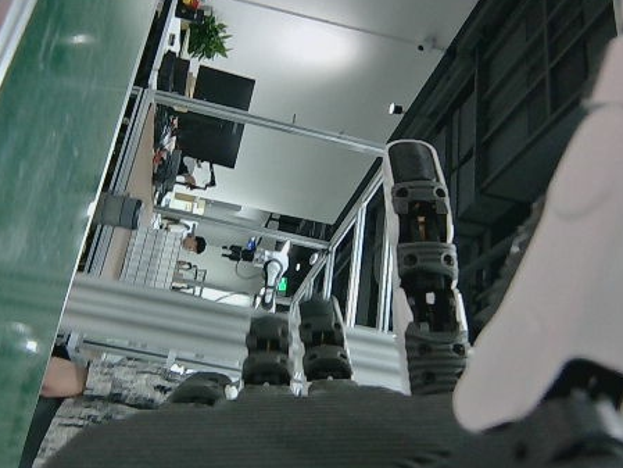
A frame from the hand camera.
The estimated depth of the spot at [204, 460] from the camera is 4 inches.
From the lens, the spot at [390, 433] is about 4 inches away.
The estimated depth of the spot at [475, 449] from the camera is 3 inches.
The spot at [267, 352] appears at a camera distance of 9 inches.
